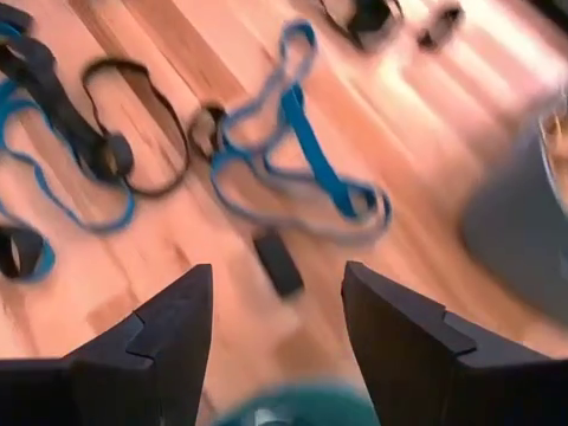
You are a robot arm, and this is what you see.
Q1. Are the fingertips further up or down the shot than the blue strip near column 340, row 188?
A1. down

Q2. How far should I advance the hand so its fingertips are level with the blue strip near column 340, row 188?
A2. 20.7 centimetres

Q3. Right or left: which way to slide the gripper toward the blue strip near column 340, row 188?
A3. right

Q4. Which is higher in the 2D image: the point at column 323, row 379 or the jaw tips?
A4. the jaw tips

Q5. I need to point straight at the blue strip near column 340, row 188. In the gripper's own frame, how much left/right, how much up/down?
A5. right 6.6 centimetres; down 3.7 centimetres

